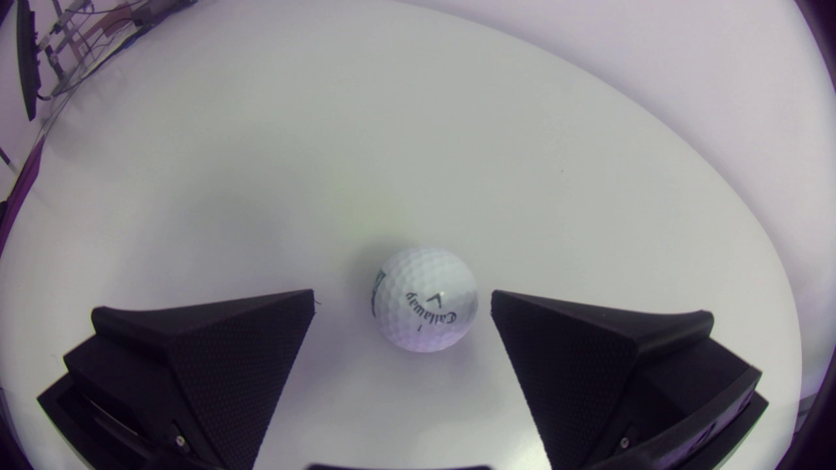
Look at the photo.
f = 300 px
Say the depth of the white golf ball near (425, 301). In millimeters, please.
100

Set the gripper width for the white golf ball near (425, 301): how wide is it in millimeters?
39

